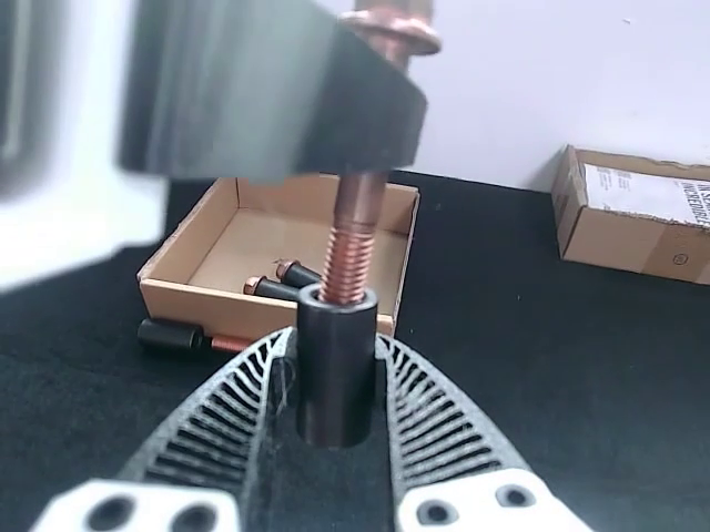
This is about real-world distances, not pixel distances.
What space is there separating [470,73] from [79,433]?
41.0cm

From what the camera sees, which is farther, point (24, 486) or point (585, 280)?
point (585, 280)

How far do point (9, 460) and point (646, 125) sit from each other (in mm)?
534

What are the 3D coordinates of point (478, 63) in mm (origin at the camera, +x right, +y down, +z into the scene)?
(100, -182, 451)

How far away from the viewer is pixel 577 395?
1.000ft

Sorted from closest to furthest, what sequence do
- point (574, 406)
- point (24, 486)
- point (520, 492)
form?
point (520, 492)
point (24, 486)
point (574, 406)

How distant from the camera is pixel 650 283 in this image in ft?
1.333

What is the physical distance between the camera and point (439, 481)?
3.28 inches

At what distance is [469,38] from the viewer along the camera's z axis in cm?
43.9

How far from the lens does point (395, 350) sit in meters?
0.123

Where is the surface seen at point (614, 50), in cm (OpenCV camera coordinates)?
(21.0, -18.3, 42.6)

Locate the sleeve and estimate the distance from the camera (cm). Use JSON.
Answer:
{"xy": [335, 388], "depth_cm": 11.8}

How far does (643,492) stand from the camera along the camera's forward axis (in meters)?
0.257

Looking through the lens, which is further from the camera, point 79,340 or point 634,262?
point 634,262

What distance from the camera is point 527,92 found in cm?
46.0

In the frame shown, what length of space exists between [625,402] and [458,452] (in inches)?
10.29

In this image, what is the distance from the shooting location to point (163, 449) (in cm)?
8.5

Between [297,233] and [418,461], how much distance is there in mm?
345
